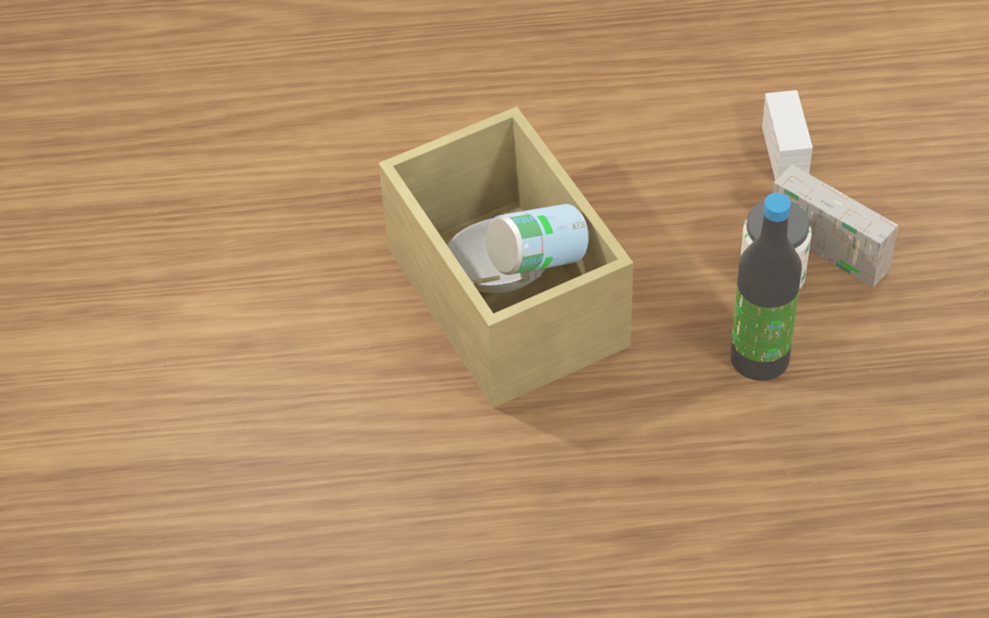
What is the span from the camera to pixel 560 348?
270.6 cm

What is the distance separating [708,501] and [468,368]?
14.01 inches

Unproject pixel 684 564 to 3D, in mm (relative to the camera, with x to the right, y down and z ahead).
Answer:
(227, 304, 2581)

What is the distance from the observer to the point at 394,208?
2.780 m

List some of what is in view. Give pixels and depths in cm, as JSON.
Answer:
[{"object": "block", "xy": [786, 132], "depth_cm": 291.1}, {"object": "bottle", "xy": [766, 297], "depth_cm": 261.0}]

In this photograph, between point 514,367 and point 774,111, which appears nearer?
point 514,367

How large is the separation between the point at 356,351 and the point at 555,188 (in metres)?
0.332

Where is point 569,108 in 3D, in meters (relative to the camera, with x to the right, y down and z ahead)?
(0.105, -0.282, 3.043)

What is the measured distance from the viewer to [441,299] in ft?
9.010

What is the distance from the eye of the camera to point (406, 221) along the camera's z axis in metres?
2.750

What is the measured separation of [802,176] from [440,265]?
506 mm

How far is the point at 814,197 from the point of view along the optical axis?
2.809 metres

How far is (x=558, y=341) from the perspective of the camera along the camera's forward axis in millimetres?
2693

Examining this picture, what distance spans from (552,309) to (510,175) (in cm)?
31.5

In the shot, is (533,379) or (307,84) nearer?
(533,379)

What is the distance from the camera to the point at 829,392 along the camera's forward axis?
2729 mm

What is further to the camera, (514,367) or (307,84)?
(307,84)

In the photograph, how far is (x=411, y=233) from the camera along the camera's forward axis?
2.753 meters
